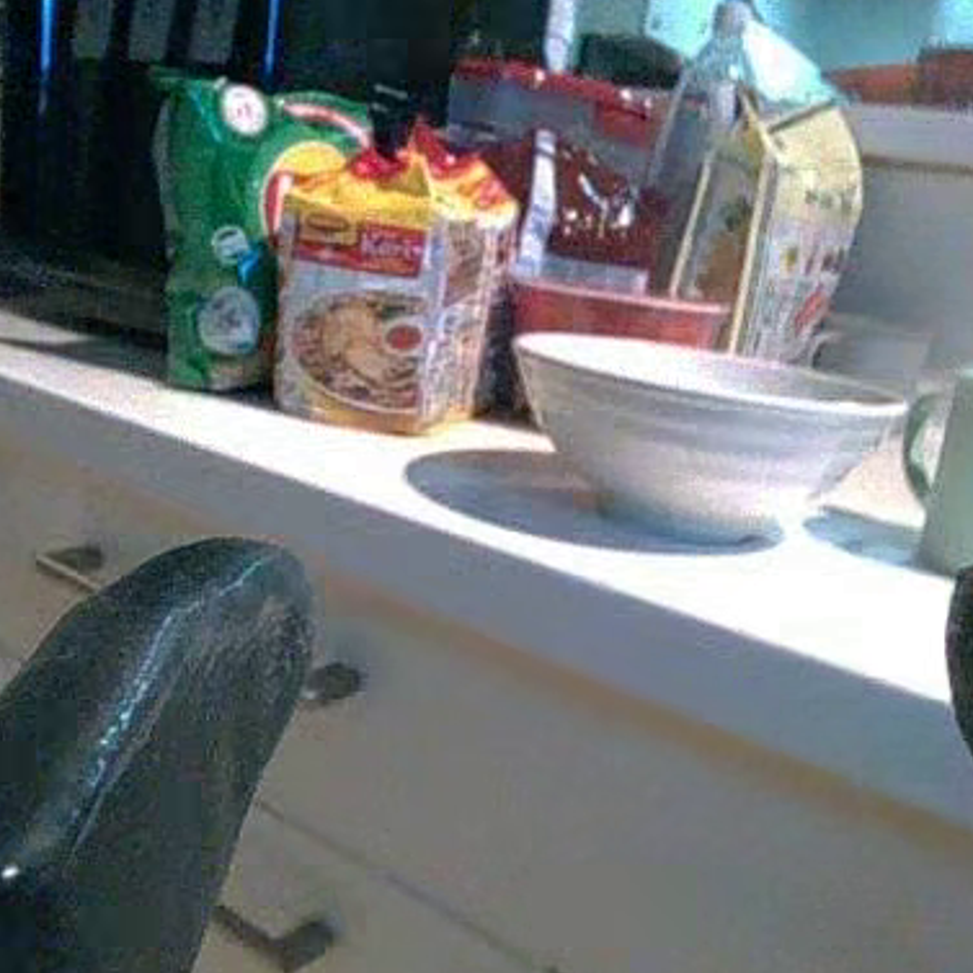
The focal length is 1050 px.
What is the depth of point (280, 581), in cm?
9.2
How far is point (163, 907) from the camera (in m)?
0.07
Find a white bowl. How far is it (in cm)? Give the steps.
Pixel: (700, 447)
Endpoints: (536, 416), (848, 471)
Apparent size = √((848 - 536)² + (471 - 416)²) = 317 px
True size ≈ 12.5 cm
Distance = focal length × true size / apparent size = 1050 × 12.5 / 317 = 41.4 cm
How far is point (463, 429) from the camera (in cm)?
58.4
